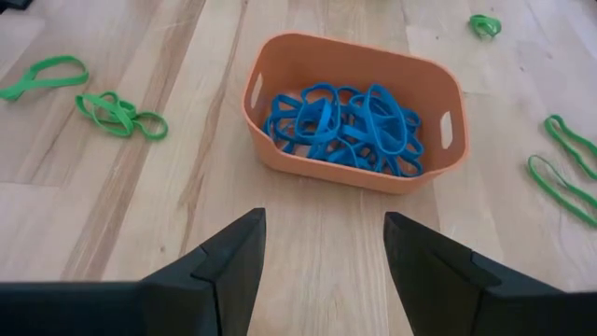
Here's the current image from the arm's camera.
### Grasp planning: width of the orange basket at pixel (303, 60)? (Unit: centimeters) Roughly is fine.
11 cm.

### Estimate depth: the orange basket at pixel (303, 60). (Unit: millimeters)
252 mm.

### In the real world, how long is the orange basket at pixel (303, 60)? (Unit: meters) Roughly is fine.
0.15 m.

